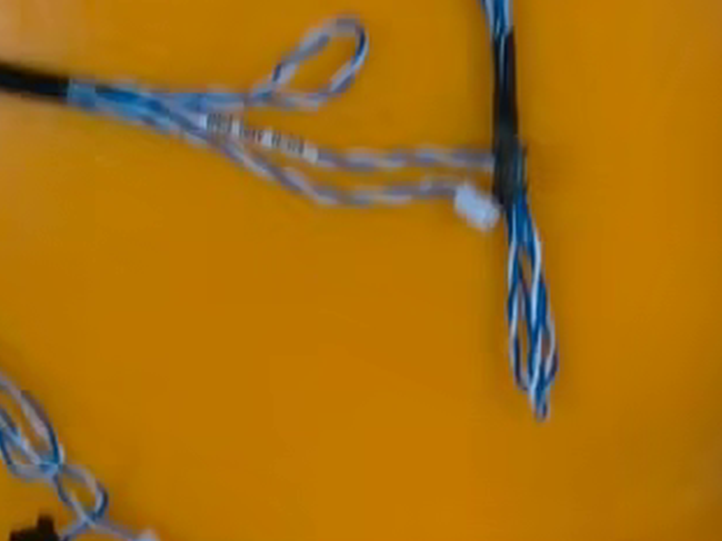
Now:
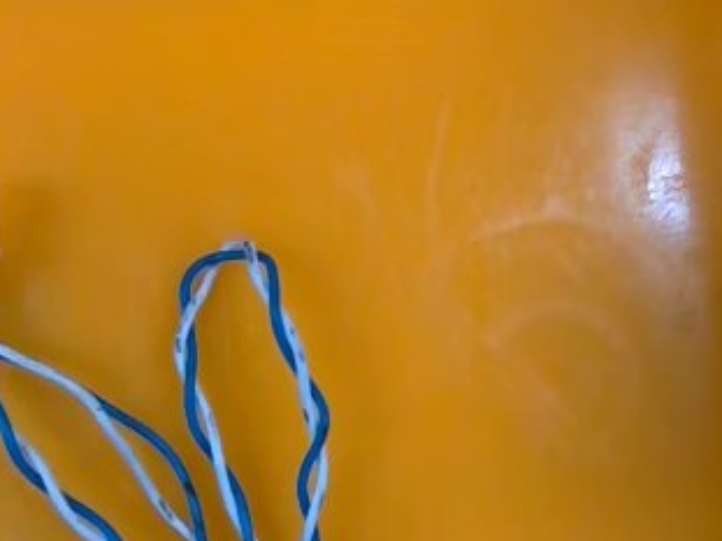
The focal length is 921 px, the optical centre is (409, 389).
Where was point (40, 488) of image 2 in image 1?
out of view
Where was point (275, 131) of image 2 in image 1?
out of view
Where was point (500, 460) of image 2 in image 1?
out of view
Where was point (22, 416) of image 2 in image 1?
out of view
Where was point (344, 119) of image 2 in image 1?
out of view
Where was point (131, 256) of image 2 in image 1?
out of view
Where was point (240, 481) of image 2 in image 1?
out of view
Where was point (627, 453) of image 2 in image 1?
out of view
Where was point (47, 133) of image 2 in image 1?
out of view
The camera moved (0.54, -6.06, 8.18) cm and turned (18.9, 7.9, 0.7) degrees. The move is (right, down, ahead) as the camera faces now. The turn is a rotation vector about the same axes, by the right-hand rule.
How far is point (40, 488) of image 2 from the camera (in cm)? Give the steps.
Match in image 1: out of view, so can't triangulate
Depth ≈ 9.9 cm
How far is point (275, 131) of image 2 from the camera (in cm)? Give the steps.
Match in image 1: out of view, so can't triangulate
Depth ≈ 10.3 cm
